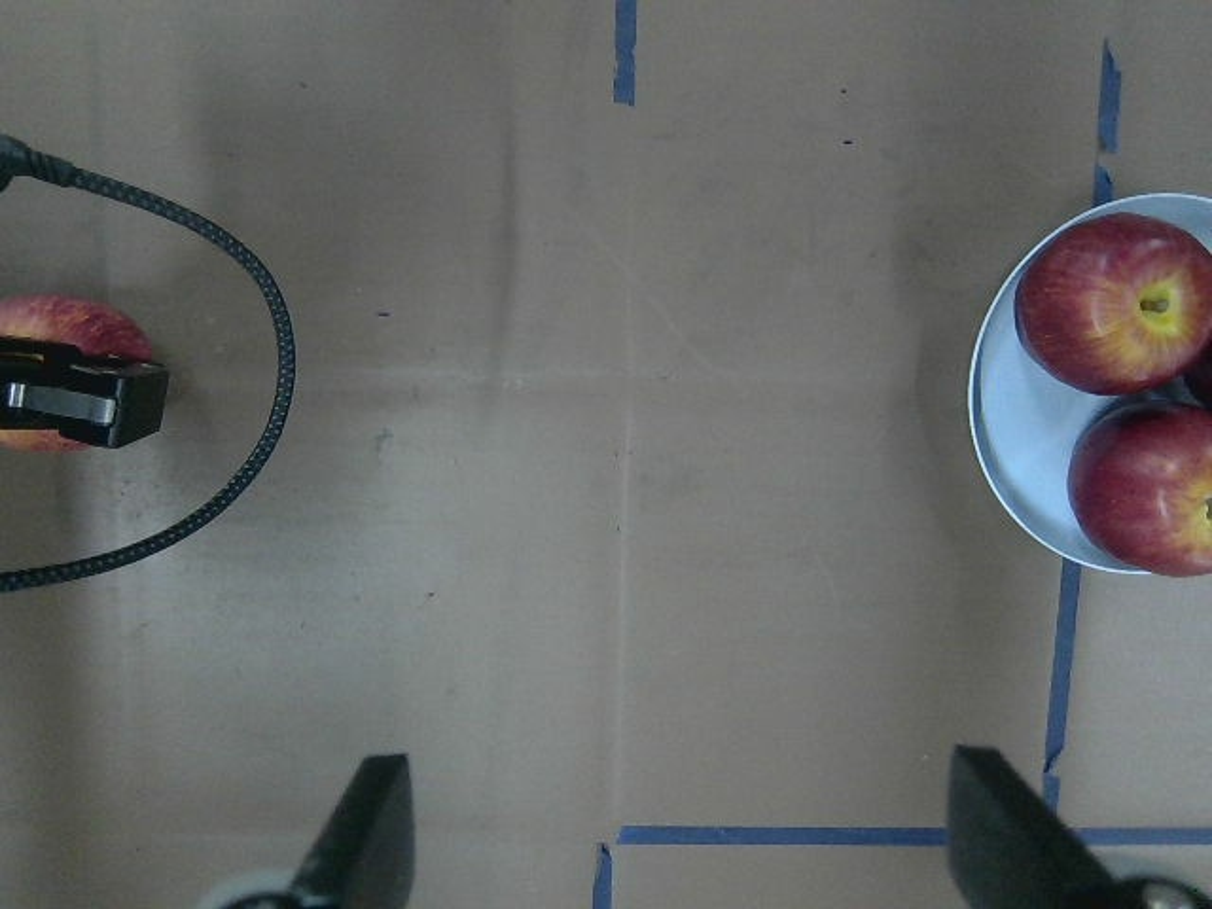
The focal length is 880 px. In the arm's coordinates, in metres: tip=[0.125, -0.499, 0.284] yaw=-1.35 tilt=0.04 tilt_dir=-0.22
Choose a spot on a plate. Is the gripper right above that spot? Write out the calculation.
Plate: pixel (1029, 417)
Spot straight below the gripper: (627, 536)
Offset right in the picture ≈ 0.199 m
Offset up in the picture ≈ 0.058 m
Picture right, in the arm's axes = (cos(yaw), sin(yaw)) = (cos(-1.35), sin(-1.35)) = (0.219, -0.976)
Picture up, in the arm's axes = (-sin(yaw), cos(yaw)) = (0.976, 0.219)
Move = offset right × picture right + offset up × picture up = 0.199 × (0.219, -0.976) + 0.058 × (0.976, 0.219) = (0.100, -0.182) m
Goal = tip + move = (0.125, -0.499) + (0.100, -0.182) = (0.225, -0.681) m
Distance to move = √(0.100² + (-0.182)²) = 0.208 m
Lined up (within 0.02 m)? 0.208 ≥ 0.02, so no
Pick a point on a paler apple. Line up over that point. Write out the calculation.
Paler apple: pixel (1142, 463)
Spot straight below the gripper: (627, 536)
Offset right in the picture ≈ 0.227 m
Offset up in the picture ≈ 0.038 m
Picture right, in the arm's axes = (cos(yaw), sin(yaw)) = (cos(-1.35), sin(-1.35)) = (0.219, -0.976)
Picture up, in the arm's axes = (-sin(yaw), cos(yaw)) = (0.976, 0.219)
Move = offset right × picture right + offset up × picture up = 0.227 × (0.219, -0.976) + 0.038 × (0.976, 0.219) = (0.087, -0.213) m
Goal = tip + move = (0.125, -0.499) + (0.087, -0.213) = (0.212, -0.712) m
Distance to move = √(0.087² + (-0.213)²) = 0.230 m
Already lined up (within 0.02 m)? 0.230 ≥ 0.02, so no
